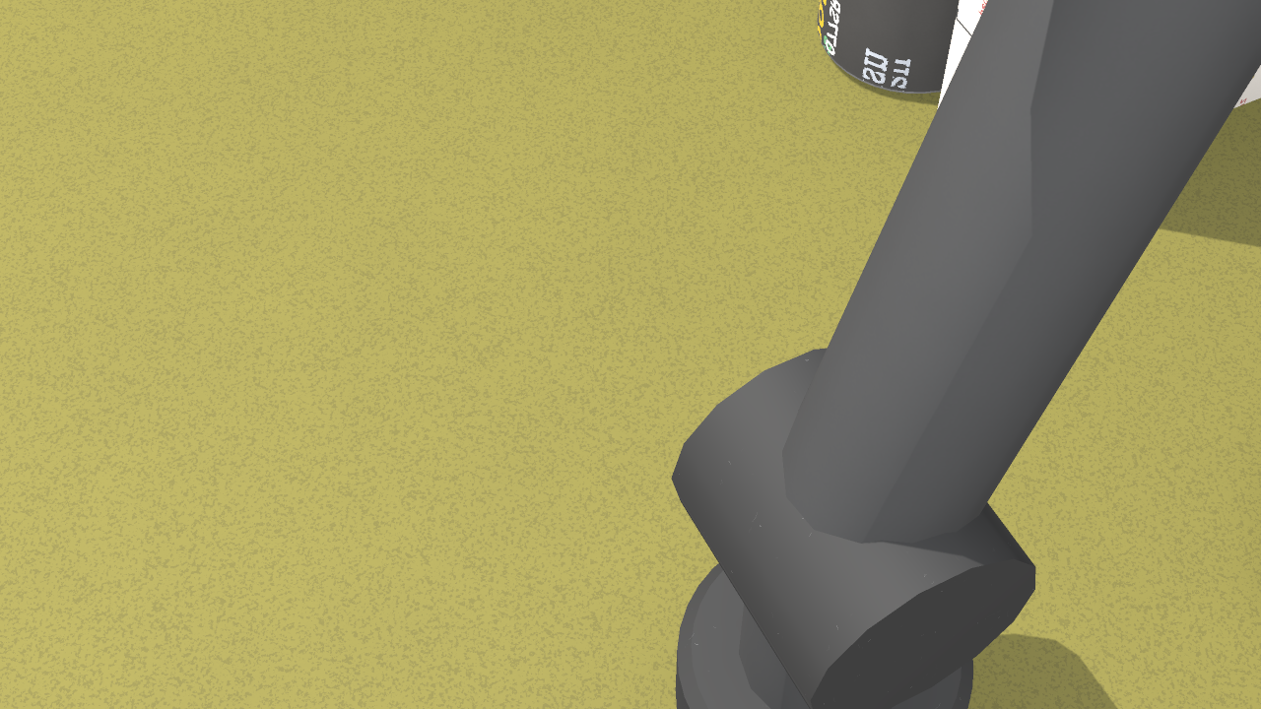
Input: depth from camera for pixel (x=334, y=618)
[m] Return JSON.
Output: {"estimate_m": 0.533}
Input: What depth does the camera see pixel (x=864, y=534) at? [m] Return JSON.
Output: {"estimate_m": 0.394}
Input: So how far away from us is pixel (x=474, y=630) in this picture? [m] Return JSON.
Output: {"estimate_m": 0.530}
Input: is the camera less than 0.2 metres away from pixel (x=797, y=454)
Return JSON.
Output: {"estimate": false}
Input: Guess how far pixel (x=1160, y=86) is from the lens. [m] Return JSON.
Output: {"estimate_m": 0.297}
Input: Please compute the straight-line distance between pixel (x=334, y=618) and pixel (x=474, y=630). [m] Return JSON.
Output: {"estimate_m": 0.045}
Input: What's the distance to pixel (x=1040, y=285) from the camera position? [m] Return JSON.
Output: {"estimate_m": 0.333}
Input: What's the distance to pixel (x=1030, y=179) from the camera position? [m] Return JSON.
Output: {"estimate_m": 0.318}
